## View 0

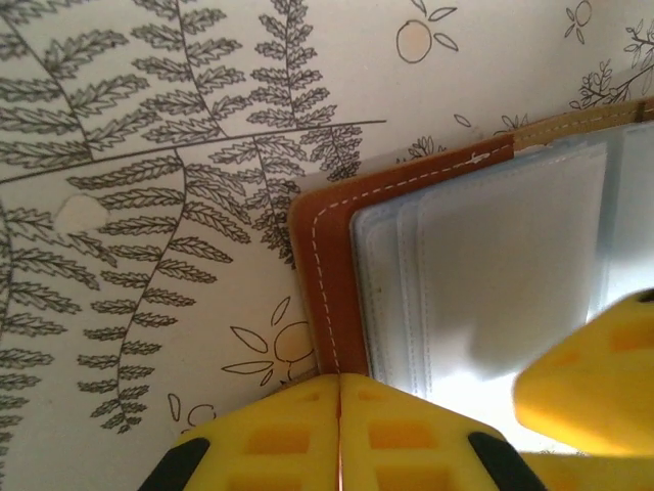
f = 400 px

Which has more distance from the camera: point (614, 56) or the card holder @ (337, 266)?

Point (614, 56), it's more distant.

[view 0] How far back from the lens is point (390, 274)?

Roughly 8.5 centimeters from the viewpoint.

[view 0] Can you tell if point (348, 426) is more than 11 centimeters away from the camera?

No

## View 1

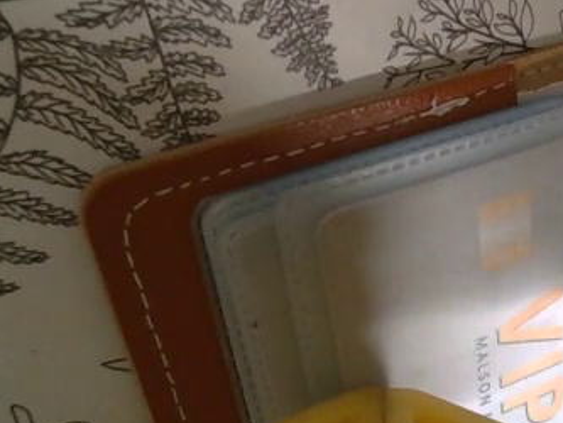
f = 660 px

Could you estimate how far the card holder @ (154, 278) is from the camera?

8.1 centimeters from the camera.

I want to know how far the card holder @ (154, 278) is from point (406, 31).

Somewhere around 4.3 centimeters.

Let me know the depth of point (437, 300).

8.9 centimeters, roughly.

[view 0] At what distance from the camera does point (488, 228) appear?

Looks like 9.2 centimeters.

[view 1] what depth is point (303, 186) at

Depth: 7.8 centimeters.

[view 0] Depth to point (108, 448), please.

It's about 7.5 centimeters away.

